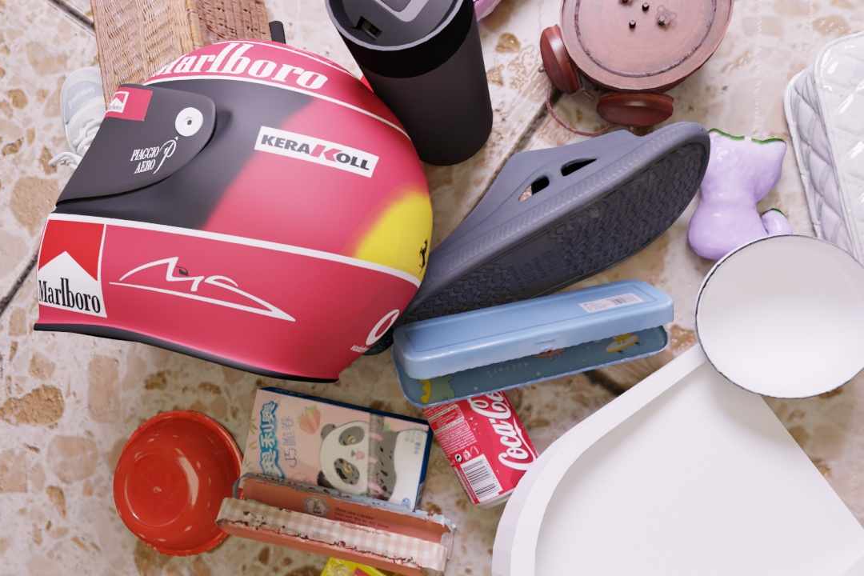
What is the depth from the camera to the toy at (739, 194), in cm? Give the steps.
Opposite edges: (715, 128), (715, 260)
Physical size across the line of sight ≈ 10.1 cm
Size in the image = 260 − 128 = 132 px
Focal length ≈ 730 px
Depth = focal length × physical size / size in the image = 730 × 10.1 / 132 = 55.9 cm
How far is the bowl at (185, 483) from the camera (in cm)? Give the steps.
Opposite edges: (179, 410), (179, 556)
Physical size across the line of sight ≈ 12.9 cm
Size in the image = 556 − 410 = 146 px
Depth = focal length × physical size / size in the image = 730 × 12.9 / 146 = 64.5 cm
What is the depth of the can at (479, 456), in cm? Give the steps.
Opposite edges: (446, 403), (500, 503)
Physical size across the line of sight ≈ 8.9 cm
Size in the image = √((500 − 446)² + (503 − 403)²) = 114 px
Depth = focal length × physical size / size in the image = 730 × 8.9 / 114 = 57.0 cm
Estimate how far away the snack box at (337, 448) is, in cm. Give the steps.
Opposite edges: (249, 429), (426, 468)
Physical size across the line of sight ≈ 15.3 cm
Size in the image = √((426 − 249)² + (468 − 429)²) = 181 px
Depth = focal length × physical size / size in the image = 730 × 15.3 / 181 = 61.7 cm
